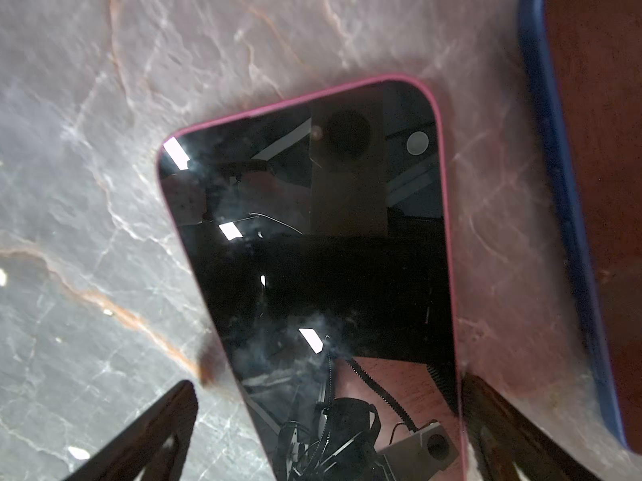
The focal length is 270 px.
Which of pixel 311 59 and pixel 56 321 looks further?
pixel 56 321

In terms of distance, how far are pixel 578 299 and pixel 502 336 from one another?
0.078 ft

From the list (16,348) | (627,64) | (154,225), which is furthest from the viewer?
(16,348)

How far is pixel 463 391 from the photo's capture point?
0.306 ft

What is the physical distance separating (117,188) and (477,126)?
104 mm

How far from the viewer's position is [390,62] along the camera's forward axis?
0.219 ft

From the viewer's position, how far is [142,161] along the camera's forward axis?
3.15 inches

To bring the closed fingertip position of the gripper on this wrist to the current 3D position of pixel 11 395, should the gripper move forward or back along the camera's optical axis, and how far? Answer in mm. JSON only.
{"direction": "forward", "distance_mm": 18}

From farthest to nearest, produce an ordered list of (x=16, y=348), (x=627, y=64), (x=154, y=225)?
(x=16, y=348), (x=154, y=225), (x=627, y=64)

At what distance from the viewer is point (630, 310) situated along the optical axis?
0.236ft

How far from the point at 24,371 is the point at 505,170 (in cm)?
18.2

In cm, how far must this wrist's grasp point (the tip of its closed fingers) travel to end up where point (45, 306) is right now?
10.4

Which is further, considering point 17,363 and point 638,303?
point 17,363

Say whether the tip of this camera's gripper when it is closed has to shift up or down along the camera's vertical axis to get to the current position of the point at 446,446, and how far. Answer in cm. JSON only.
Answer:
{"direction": "down", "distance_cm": 1.8}

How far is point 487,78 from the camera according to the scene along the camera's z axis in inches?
2.59

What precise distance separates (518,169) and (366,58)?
0.160 feet

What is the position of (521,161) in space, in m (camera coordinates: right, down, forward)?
(0.054, -0.020, 0.071)

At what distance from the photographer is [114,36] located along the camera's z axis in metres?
0.07

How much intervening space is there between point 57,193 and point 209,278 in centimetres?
5.4

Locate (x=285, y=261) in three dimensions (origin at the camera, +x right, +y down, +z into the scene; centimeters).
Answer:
(-1.0, 0.5, 7.6)

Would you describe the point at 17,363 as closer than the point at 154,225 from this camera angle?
No

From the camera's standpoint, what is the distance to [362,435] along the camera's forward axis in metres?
0.10

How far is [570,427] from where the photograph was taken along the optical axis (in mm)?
96

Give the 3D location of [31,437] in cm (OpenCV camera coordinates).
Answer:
(-12.5, 8.0, 12.0)

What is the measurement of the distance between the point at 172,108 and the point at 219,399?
96 millimetres

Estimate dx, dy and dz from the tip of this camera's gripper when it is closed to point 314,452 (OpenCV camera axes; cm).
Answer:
(-0.5, 2.3, 0.4)

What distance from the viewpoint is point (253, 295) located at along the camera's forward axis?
80 millimetres
